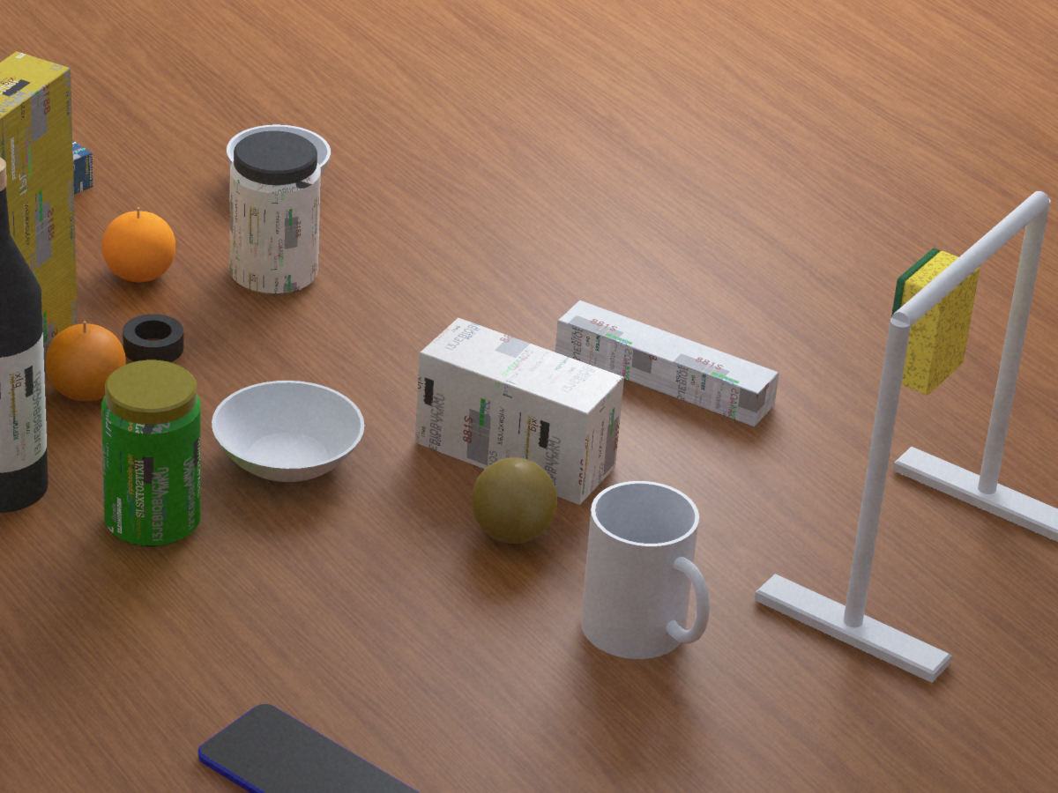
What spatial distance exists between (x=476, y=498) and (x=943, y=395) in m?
0.48

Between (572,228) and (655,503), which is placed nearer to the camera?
(655,503)

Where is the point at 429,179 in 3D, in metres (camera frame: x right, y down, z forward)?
(-0.095, -0.209, 2.871)

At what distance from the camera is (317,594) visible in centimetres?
233.8

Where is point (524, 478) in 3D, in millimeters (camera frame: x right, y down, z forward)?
(-4, 65, 2369)

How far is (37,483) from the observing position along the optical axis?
2404mm

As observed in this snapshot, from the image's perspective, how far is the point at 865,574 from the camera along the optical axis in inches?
90.43

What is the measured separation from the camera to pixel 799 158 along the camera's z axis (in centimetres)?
294.9

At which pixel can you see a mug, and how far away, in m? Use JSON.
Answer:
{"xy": [642, 571], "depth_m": 2.249}

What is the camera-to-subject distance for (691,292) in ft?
8.97

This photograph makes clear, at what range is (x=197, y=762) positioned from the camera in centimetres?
216.9

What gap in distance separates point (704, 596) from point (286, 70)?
3.277 ft

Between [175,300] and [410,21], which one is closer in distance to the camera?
[175,300]

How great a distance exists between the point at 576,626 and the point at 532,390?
211mm

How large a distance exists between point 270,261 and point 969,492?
25.69 inches

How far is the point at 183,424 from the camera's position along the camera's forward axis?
7.598 ft

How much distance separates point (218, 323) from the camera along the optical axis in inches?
104.05

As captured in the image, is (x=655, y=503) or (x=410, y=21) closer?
(x=655, y=503)

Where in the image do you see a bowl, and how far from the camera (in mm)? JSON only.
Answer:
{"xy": [287, 429], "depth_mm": 2508}
